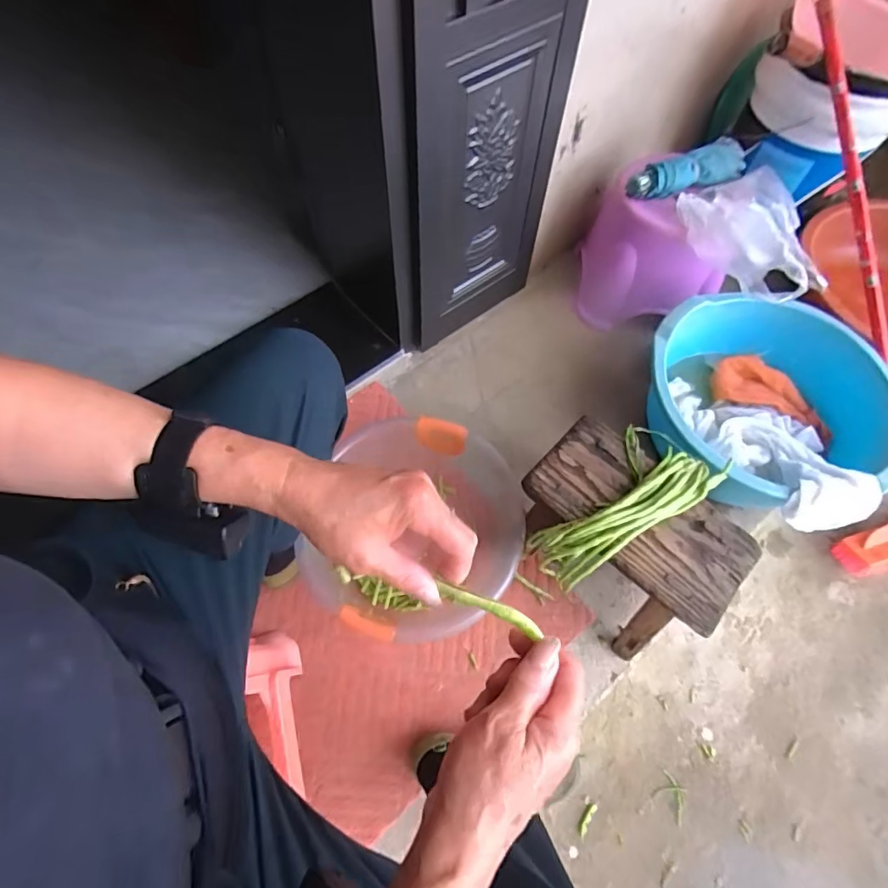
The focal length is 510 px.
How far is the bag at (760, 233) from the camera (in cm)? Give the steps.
Endpoints: (746, 173), (797, 298)
True size ≈ 19.3 cm
Apparent size = √((797 - 746)² + (298 - 173)²) = 135 px
Depth = focal length × true size / apparent size = 510 × 19.3 / 135 = 72.9 cm
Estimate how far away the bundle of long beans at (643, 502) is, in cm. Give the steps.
Endpoints: (686, 452), (560, 586)
True size ≈ 22.9 cm
Apparent size = √((686 - 560)² + (586 - 452)²) = 184 px
Depth = focal length × true size / apparent size = 510 × 22.9 / 184 = 63.5 cm
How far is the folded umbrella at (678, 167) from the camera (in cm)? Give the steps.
Endpoints: (625, 192), (745, 153)
True size ≈ 18.0 cm
Apparent size = √((745 - 625)² + (192 - 153)²) = 126 px
Depth = focal length × true size / apparent size = 510 × 18.0 / 126 = 72.9 cm
